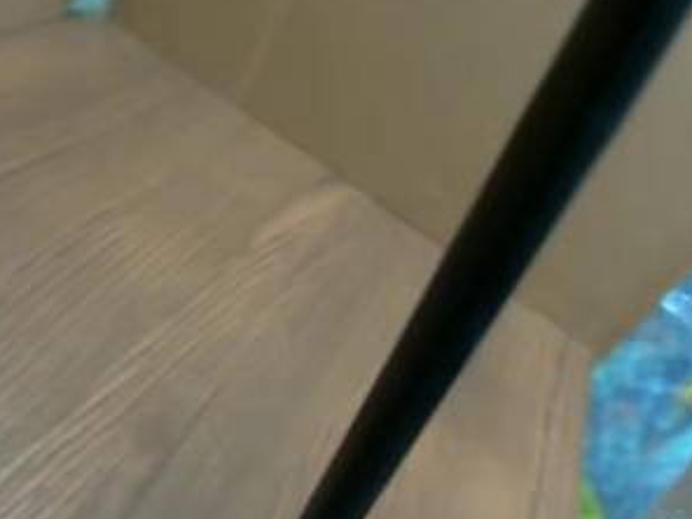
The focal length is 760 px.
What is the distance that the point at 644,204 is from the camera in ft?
2.923

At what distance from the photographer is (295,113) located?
3.284 feet

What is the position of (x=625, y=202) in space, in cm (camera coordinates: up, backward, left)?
(6.8, -89.7, -33.4)

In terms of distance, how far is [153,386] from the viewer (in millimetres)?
608

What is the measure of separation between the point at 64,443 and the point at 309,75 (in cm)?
58.8

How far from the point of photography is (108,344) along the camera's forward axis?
0.619m

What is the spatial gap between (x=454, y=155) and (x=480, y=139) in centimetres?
3.9

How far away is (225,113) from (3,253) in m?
0.421

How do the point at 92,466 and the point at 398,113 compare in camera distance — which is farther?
the point at 398,113

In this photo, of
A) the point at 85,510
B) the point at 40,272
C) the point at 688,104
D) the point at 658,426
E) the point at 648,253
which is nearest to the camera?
the point at 85,510

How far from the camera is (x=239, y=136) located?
97.3 centimetres

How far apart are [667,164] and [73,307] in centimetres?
65.2

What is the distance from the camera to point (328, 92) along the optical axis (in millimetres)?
975

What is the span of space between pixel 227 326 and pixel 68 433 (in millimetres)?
193

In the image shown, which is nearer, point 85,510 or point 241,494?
point 85,510

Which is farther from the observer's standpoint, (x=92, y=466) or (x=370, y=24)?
(x=370, y=24)

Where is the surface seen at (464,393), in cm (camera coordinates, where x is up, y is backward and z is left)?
(-14.2, -78.8, -12.5)

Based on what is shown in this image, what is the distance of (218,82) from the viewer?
1.024m

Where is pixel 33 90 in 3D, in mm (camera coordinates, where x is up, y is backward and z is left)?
(179, -840, 331)

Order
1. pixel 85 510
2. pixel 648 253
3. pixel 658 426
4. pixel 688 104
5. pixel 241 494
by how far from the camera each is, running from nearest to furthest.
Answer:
pixel 85 510 < pixel 241 494 < pixel 688 104 < pixel 648 253 < pixel 658 426

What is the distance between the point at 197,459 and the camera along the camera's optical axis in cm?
57.4

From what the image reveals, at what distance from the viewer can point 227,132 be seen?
967 mm

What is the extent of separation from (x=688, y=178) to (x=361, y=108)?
1.314ft
